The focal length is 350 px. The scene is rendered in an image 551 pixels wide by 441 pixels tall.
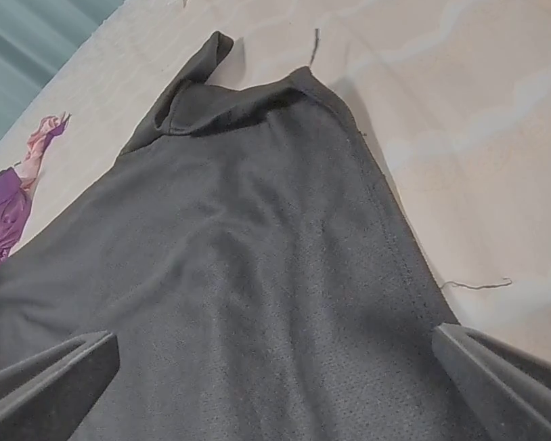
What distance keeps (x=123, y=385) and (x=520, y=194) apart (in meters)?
0.229

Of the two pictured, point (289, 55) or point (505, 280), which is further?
point (289, 55)

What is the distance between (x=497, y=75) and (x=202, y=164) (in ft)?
0.651

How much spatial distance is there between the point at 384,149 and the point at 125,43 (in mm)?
665

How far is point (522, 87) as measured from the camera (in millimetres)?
138

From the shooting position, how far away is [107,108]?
1.600 feet

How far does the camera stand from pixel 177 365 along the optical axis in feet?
0.583

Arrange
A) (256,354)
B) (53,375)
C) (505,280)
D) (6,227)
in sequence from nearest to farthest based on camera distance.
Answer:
(53,375) < (505,280) < (256,354) < (6,227)

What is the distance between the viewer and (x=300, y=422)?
131mm

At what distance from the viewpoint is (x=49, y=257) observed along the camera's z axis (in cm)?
33.0

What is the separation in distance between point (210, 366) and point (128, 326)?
0.255 feet

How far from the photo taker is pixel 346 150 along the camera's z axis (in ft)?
0.586

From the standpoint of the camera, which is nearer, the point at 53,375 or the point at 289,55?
the point at 53,375

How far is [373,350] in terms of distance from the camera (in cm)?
12.9

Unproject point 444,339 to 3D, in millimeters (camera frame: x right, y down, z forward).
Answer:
(46, 34, 91)

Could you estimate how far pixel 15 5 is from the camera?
46.76 inches

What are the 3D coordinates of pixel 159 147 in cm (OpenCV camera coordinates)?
(-10.2, -6.2, 29.3)

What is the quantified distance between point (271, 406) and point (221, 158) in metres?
0.162

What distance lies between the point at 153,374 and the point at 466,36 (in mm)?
260

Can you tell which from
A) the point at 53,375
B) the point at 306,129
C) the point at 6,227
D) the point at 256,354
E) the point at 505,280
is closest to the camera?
the point at 53,375

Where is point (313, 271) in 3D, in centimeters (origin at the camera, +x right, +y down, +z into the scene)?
(1.8, 2.4, 16.3)

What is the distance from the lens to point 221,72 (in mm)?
314

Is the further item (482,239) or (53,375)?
(482,239)
